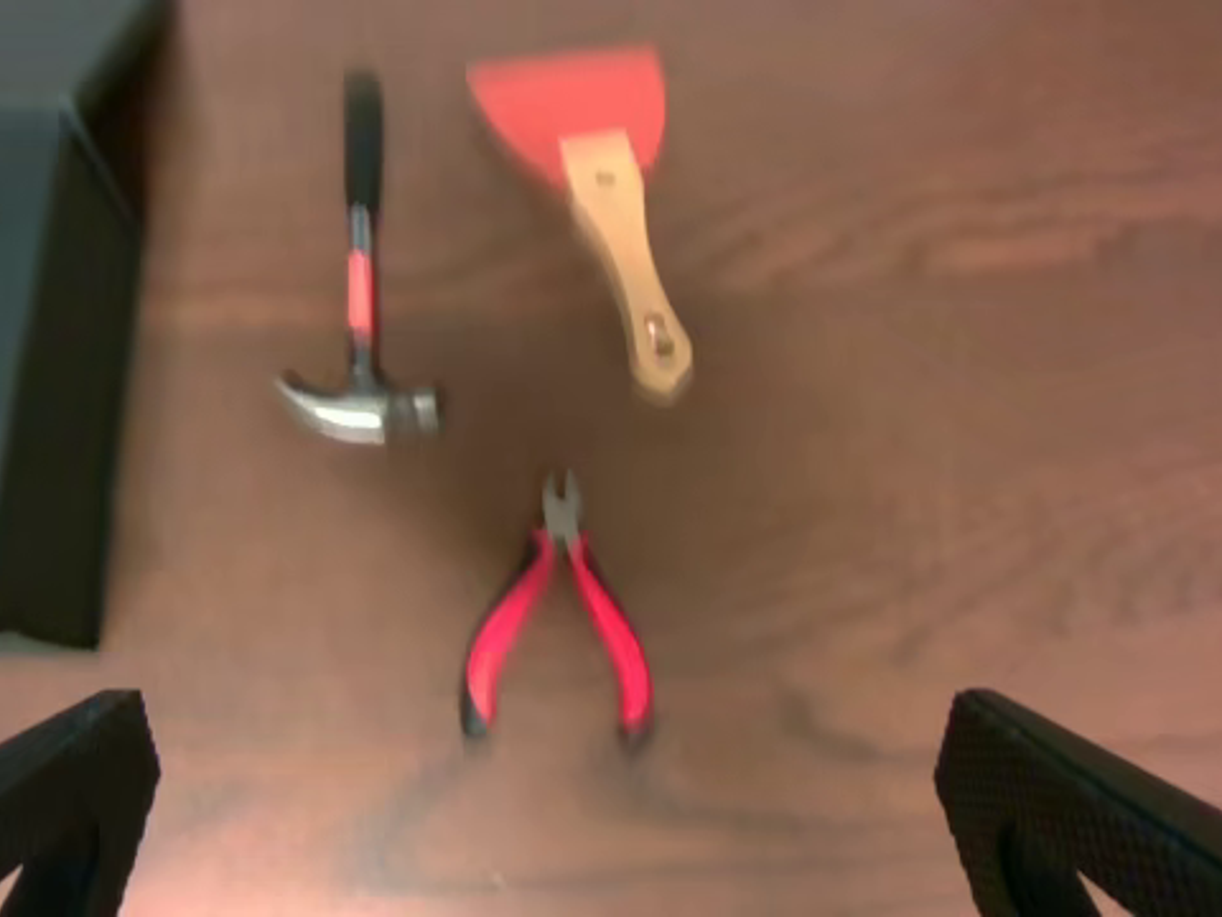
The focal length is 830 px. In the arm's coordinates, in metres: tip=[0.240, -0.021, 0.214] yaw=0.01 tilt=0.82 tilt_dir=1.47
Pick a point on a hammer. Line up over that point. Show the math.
Hammer: at (362, 416)
Spot straight below the gripper: (472, 778)
Offset right in the picture ≈ -0.050 m
Offset up in the picture ≈ 0.136 m
Picture right, in the arm's axes = (cos(yaw), sin(yaw)) = (cos(0.01), sin(0.01)) = (1.000, 0.010)
Picture up, in the arm's axes = (-sin(yaw), cos(yaw)) = (-0.010, 1.000)
Move = offset right × picture right + offset up × picture up = -0.050 × (1.000, 0.010) + 0.136 × (-0.010, 1.000) = (-0.051, 0.136) m
Target = tip + move = (0.240, -0.021) + (-0.051, 0.136) = (0.189, 0.115) m
Length of the move = √((-0.051)² + 0.136²) = 0.145 m
Already lined up (within 0.02 m)? 0.145 ≥ 0.02, so no
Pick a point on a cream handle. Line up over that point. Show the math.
Cream handle: at (602, 164)
Spot straight below the gripper: (472, 778)
Offset right in the picture ≈ 0.050 m
Offset up in the picture ≈ 0.265 m
Picture right, in the arm's axes = (cos(yaw), sin(yaw)) = (cos(0.01), sin(0.01)) = (1.000, 0.010)
Picture up, in the arm's axes = (-sin(yaw), cos(yaw)) = (-0.010, 1.000)
Move = offset right × picture right + offset up × picture up = 0.050 × (1.000, 0.010) + 0.265 × (-0.010, 1.000) = (0.047, 0.266) m
Target = tip + move = (0.240, -0.021) + (0.047, 0.266) = (0.287, 0.245) m
Length of the move = √(0.047² + 0.266²) = 0.270 m
Already lined up (within 0.02 m)? 0.270 ≥ 0.02, so no
